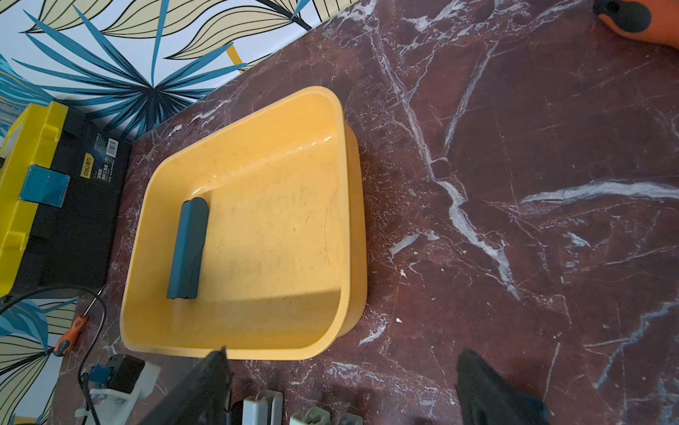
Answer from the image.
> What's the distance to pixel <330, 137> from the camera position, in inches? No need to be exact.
14 inches
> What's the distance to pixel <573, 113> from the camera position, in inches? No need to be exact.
9 inches
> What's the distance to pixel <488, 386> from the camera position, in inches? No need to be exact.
3 inches
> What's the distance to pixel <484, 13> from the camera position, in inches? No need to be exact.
12 inches
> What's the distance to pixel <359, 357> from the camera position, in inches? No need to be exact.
11 inches
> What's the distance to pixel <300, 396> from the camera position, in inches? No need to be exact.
12 inches
